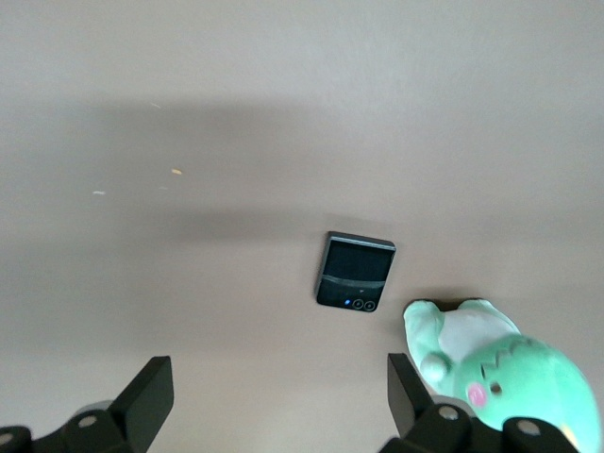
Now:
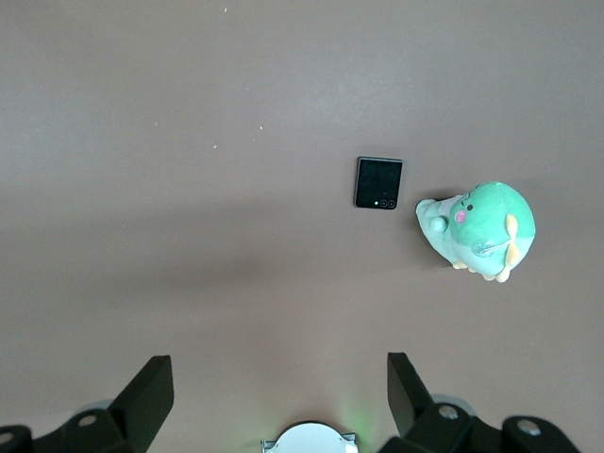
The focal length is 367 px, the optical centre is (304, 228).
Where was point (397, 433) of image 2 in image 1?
on the gripper
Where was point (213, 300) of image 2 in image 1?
[100, 399]
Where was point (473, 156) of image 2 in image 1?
[501, 247]
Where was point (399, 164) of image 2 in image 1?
[389, 252]
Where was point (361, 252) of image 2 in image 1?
[318, 358]
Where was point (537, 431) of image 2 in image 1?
on the gripper
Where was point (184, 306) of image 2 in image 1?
[56, 403]
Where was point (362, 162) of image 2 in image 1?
[334, 245]
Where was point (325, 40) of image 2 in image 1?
[294, 38]
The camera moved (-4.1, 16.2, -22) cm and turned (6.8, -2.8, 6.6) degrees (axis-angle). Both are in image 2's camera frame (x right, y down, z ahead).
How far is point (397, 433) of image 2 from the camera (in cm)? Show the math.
In image 1: it moves with the camera, so can't triangulate
Depth ~ 72.8 cm
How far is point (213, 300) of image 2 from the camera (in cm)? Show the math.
In image 1: (100, 399)
Lens distortion: small
With the camera's turn undone = (100, 399) rotated by (-6.8, 2.8, -6.6) degrees = (134, 473)
Disparity in y = 473 - 300 = 173 px
Pixels from centre = 473 - 228 = 245 px
Depth = (focal length * move down - pixels from centre * move ahead) / disparity = (367 * 16.2 - 245 * (-22)) / 173 = (5945.4 - (-5390)) / 173 = 11335.4 / 173 = 65.5 cm
